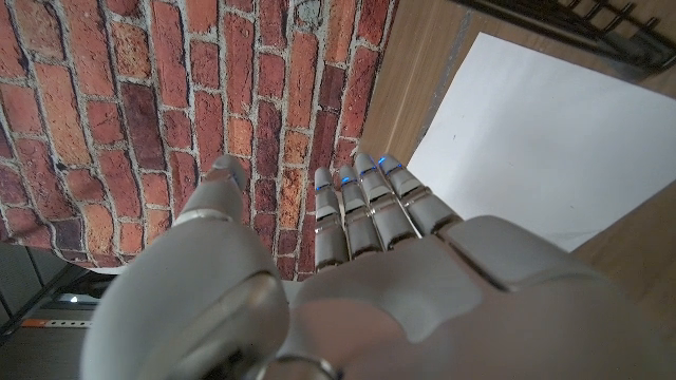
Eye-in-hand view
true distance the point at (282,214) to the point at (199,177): 24 centimeters
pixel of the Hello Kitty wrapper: Not found
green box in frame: NO
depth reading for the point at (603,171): 16 centimeters
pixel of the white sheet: (529,126)
